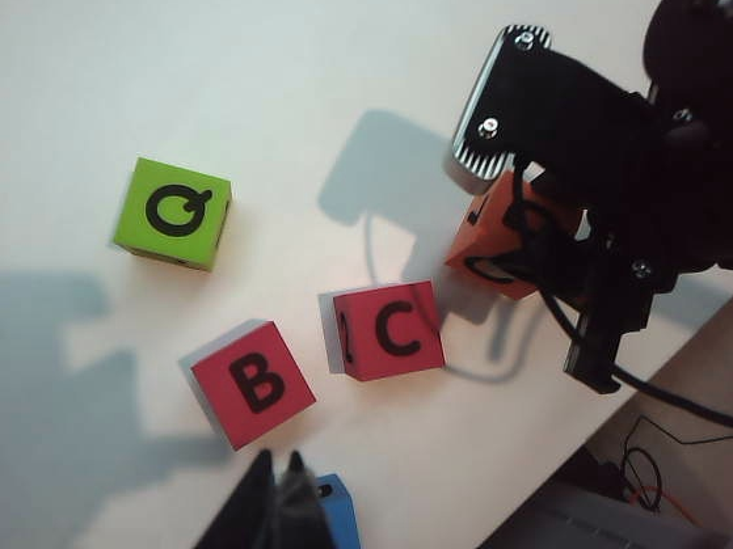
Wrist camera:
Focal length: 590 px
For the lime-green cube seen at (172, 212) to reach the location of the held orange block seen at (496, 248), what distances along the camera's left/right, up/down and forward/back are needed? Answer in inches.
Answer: 7.0 inches to the right / 0.8 inches down / 0.2 inches back.
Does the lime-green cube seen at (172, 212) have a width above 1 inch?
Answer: Yes.
